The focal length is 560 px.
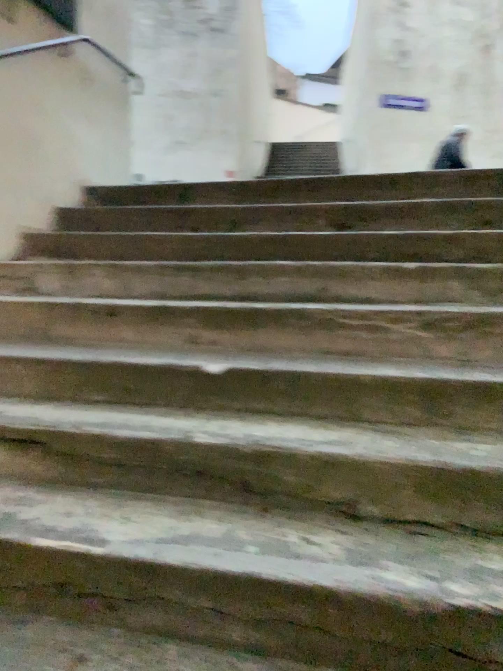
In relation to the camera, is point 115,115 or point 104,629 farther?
point 115,115

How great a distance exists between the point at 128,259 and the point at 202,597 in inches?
71.2

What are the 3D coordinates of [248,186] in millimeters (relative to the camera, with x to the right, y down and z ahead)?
(-9, -767, 3037)

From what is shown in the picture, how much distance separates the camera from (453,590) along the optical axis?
102cm

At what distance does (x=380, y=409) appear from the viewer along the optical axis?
1.59 m

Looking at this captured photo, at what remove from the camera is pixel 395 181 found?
2.77 m

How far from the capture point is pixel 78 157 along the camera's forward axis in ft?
10.8

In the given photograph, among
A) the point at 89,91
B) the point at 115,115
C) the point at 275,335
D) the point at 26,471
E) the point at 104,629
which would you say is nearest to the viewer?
the point at 104,629

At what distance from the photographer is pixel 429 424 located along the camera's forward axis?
1534mm

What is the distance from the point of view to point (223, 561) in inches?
43.9

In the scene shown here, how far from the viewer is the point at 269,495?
4.48 feet

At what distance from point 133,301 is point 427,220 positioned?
141 centimetres

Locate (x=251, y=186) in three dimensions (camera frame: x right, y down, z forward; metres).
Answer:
(0.01, -0.77, 3.03)

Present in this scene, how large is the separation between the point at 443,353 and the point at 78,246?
189 cm

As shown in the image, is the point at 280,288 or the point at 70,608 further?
the point at 280,288

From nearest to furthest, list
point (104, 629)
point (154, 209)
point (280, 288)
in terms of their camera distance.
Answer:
point (104, 629), point (280, 288), point (154, 209)

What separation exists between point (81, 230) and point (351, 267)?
1.48m

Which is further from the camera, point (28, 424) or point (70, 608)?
point (28, 424)

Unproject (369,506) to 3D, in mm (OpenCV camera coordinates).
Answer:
(274, 409, 1295)

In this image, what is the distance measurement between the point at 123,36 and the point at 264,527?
371cm

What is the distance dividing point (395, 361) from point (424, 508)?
54 cm

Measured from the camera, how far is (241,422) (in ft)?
5.13

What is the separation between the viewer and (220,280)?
7.53 ft
